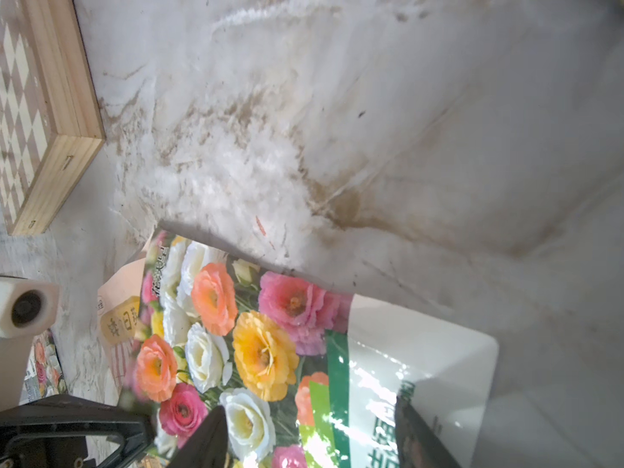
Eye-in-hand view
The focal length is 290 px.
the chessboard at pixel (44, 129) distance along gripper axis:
144 mm
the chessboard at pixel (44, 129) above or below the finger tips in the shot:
above
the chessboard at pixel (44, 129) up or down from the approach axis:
up
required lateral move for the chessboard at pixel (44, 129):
left
